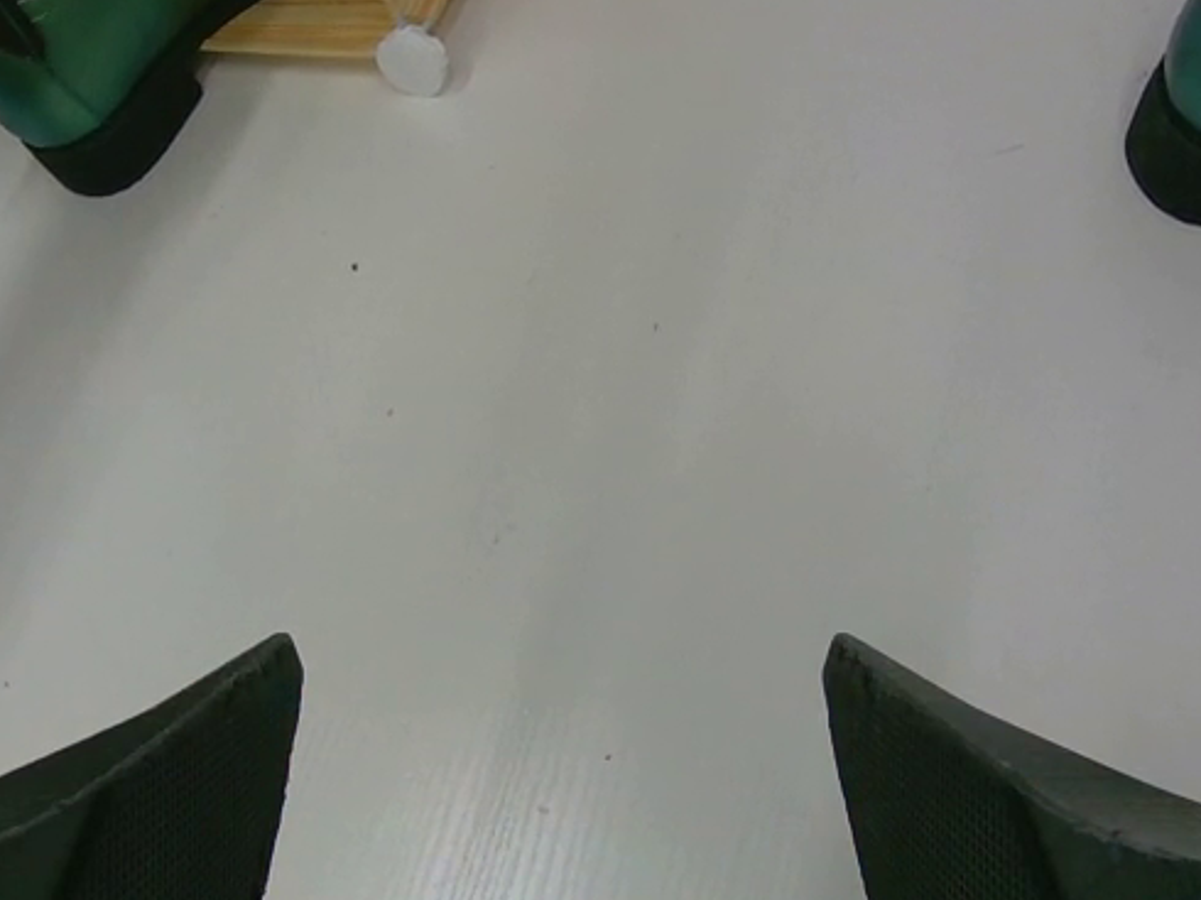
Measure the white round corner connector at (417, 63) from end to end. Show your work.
True size ≈ 3.5 cm
Edge pixels: (389, 34), (442, 88)
Apparent size = √((442 - 389)² + (88 - 34)²) = 76 px
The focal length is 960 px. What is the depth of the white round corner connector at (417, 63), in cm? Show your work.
Depth = focal length × true size / apparent size = 960 × 3.5 / 76 = 44.2 cm
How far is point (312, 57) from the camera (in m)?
0.526
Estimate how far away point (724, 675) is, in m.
0.332
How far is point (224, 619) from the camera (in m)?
0.392
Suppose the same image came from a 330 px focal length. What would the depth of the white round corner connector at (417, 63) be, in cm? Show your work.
Depth = focal length × true size / apparent size = 330 × 3.5 / 76 = 15.2 cm
